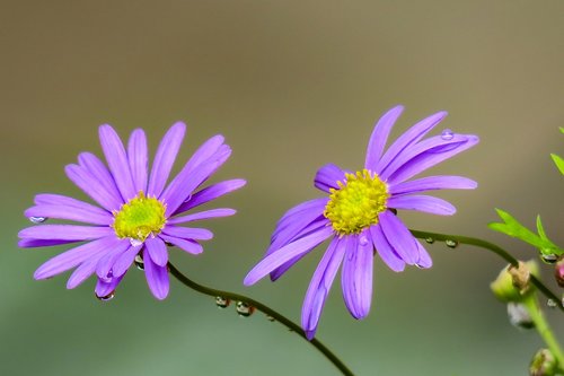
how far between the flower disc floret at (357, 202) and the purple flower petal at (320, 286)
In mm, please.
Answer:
12 millimetres
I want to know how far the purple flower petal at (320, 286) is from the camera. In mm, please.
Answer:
138 millimetres
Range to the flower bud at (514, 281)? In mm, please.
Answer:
141 millimetres
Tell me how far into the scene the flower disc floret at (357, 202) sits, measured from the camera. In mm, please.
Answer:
147 millimetres
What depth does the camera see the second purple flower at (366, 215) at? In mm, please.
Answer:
146 millimetres
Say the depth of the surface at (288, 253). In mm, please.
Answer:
138 millimetres
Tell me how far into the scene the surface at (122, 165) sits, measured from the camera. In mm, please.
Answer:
157 millimetres
